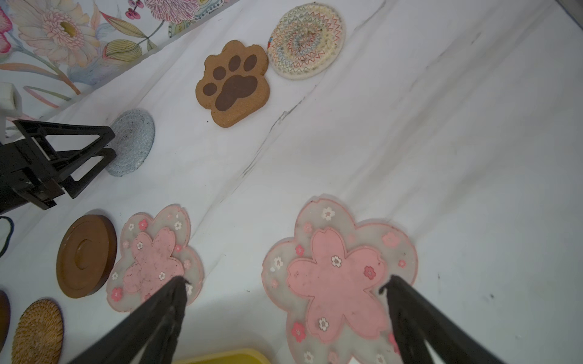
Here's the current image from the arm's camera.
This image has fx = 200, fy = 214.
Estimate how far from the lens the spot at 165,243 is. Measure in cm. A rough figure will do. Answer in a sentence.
The depth is 27 cm.
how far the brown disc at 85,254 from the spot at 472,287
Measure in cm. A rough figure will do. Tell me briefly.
Around 48 cm.
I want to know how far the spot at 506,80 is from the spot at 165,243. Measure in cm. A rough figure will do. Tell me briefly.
Straight line: 42 cm.
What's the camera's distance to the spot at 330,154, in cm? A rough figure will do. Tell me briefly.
23 cm.
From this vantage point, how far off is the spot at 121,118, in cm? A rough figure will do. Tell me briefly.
Looks like 35 cm.
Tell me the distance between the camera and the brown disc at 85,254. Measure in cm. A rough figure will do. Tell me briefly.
Approximately 31 cm.
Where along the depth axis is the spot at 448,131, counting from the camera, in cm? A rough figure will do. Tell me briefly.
Depth: 20 cm.
